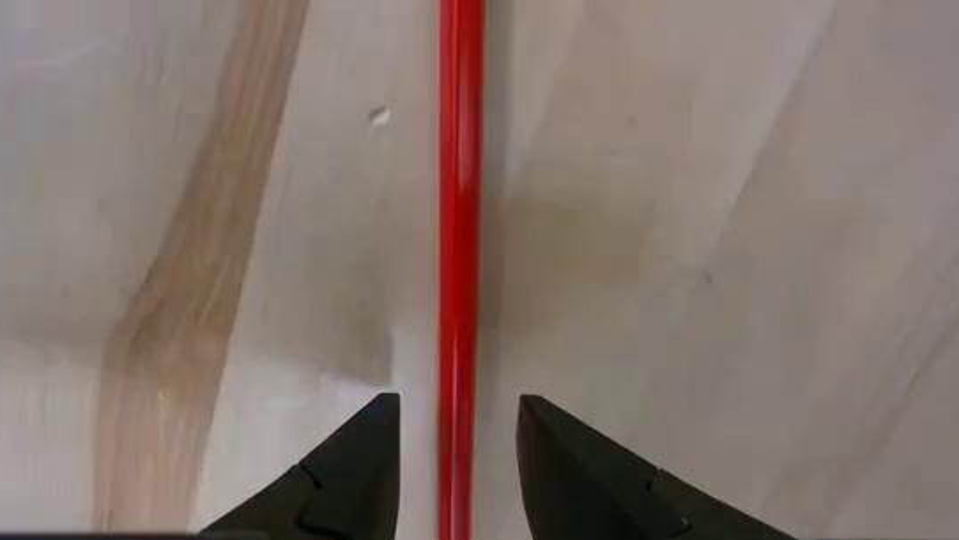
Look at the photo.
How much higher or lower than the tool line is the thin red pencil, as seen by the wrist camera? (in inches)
up: 2.6
